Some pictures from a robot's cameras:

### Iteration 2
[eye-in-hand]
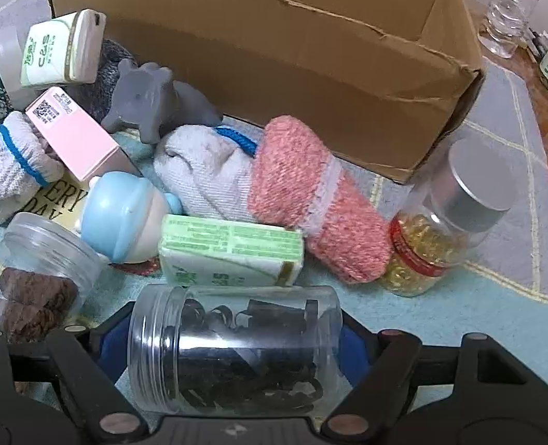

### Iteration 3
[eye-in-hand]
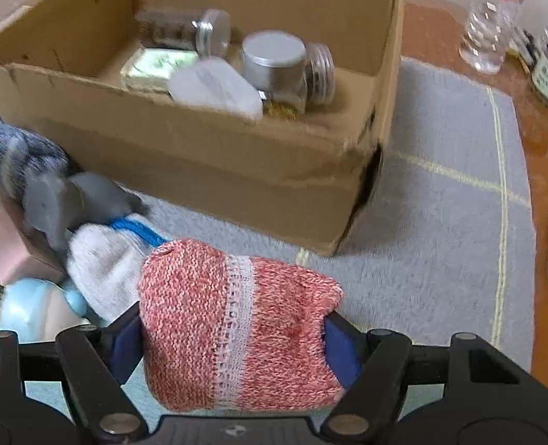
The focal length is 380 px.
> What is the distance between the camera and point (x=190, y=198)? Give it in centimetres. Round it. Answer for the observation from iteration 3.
Point (x=190, y=198) sits about 25cm away.

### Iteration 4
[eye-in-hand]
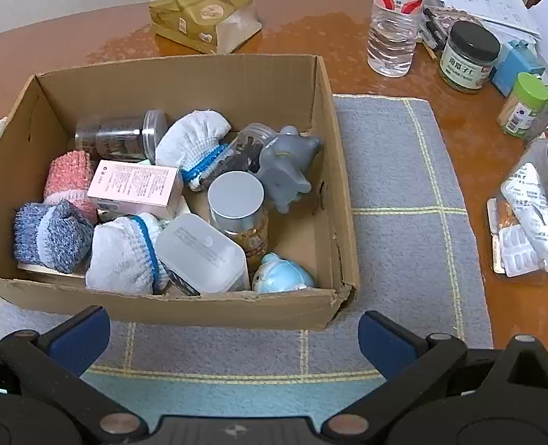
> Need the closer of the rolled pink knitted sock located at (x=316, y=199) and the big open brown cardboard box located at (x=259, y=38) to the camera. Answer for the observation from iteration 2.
The rolled pink knitted sock is the nearer one.
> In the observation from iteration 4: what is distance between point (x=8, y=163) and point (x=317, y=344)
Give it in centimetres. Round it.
Around 32cm, point to point.
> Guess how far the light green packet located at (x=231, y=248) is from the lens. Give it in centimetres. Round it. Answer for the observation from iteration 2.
Its depth is about 17cm.
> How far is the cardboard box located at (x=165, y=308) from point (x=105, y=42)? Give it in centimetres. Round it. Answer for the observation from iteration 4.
Roughly 47cm in a straight line.
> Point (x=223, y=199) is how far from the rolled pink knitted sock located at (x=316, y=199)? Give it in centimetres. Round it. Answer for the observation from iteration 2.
Close to 5cm.
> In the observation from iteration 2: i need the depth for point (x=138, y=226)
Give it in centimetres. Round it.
I'd estimate 17cm.
